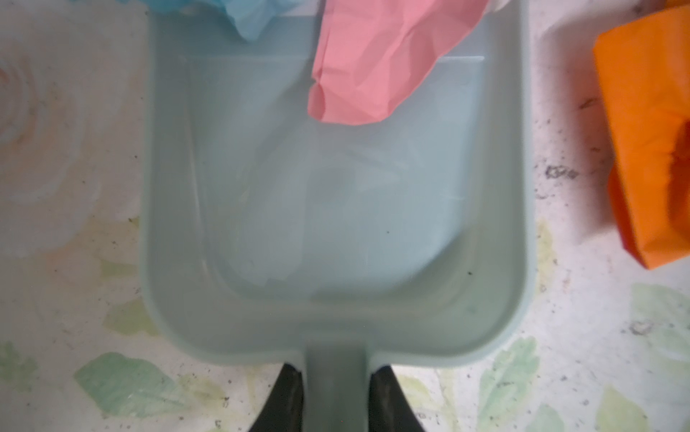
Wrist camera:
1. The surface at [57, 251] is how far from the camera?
10.7 centimetres
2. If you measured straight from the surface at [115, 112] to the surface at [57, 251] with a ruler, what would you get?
6.4 centimetres
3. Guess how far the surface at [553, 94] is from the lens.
9.3 centimetres
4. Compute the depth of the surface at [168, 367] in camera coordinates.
11.2 centimetres
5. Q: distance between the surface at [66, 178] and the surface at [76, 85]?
3.7 centimetres
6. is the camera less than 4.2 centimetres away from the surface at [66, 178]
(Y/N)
N
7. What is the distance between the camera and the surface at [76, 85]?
9.9 centimetres
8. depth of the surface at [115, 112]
10.0 centimetres
